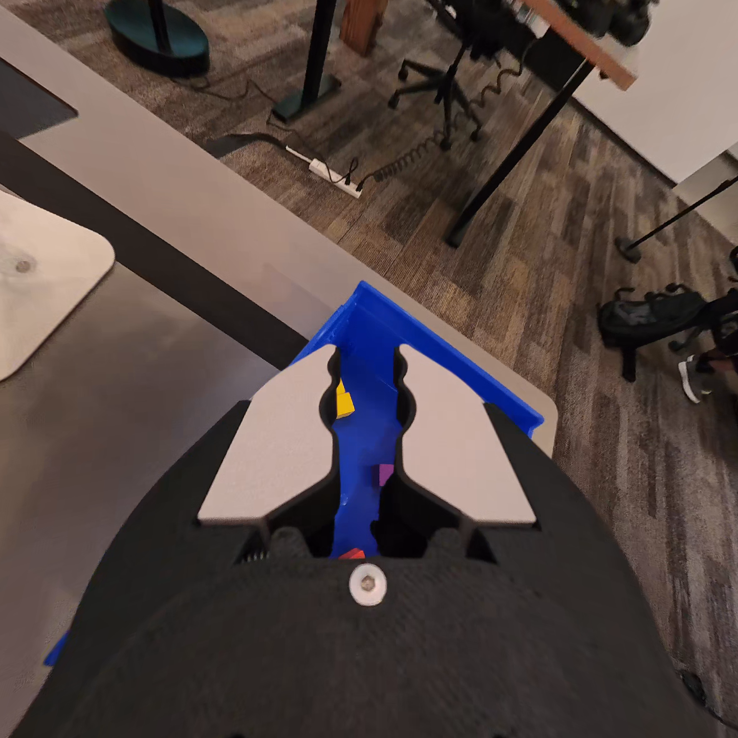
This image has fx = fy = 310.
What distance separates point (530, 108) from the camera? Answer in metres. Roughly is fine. Roughly 2.71 m.
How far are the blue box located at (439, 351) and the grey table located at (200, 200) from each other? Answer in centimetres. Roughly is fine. Roughly 32 cm.
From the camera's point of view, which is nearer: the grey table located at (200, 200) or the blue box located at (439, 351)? The blue box.
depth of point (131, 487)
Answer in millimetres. Roughly 242 mm.
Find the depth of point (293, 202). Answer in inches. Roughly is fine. Roughly 53 in.
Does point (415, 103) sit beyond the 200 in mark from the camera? Nope.
